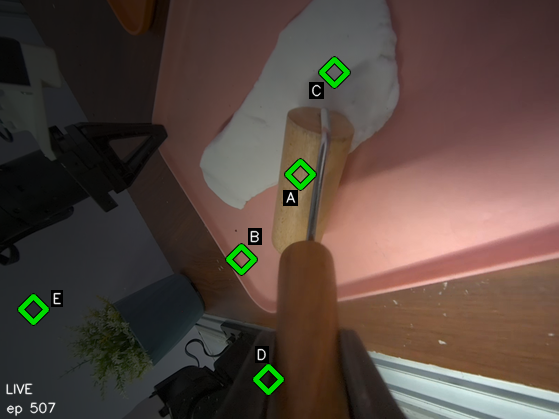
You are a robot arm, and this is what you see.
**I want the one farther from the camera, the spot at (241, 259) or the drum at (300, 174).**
spot at (241, 259)

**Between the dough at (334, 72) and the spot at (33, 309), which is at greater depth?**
spot at (33, 309)

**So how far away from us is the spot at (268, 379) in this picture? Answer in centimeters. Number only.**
7.1

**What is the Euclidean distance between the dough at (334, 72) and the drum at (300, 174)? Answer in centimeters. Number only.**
6.1

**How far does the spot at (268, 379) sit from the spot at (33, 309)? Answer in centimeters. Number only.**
71.3

